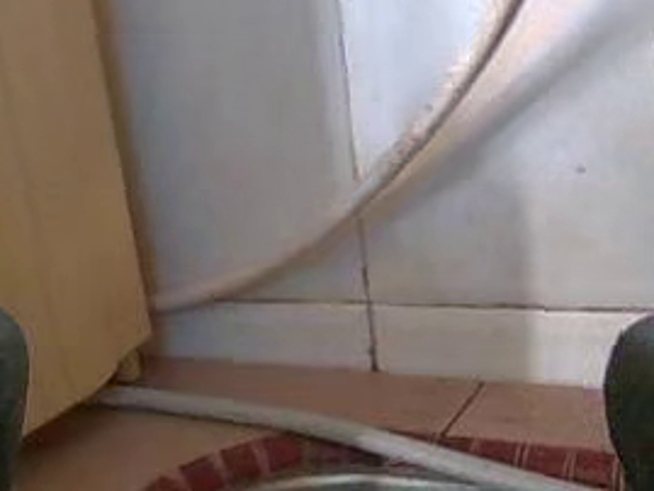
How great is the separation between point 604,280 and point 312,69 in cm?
16.2

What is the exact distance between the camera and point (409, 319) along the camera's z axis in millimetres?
479

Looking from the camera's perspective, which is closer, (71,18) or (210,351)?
(71,18)

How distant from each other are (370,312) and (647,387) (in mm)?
395

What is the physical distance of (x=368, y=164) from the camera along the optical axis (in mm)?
466

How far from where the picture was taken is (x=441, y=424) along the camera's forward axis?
429 millimetres

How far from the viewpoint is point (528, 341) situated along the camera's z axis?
0.457 meters

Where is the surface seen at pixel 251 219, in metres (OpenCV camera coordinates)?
(-0.039, -0.012, 0.498)

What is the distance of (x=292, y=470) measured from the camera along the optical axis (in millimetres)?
414

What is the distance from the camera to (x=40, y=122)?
0.424 meters

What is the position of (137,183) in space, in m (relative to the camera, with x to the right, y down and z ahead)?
(-0.102, -0.033, 0.519)

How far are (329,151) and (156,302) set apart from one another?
0.132 meters

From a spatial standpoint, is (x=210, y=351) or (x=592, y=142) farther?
(x=210, y=351)

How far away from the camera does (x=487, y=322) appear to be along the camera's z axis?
463 mm

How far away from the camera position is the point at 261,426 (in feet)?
1.453

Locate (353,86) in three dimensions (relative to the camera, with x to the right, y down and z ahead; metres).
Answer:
(0.011, -0.073, 0.459)

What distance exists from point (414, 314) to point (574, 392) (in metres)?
0.082

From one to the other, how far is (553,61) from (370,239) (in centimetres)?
11.7

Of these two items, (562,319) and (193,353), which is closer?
(562,319)

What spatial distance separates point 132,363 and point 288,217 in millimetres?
112

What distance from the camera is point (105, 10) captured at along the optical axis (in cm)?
50.0
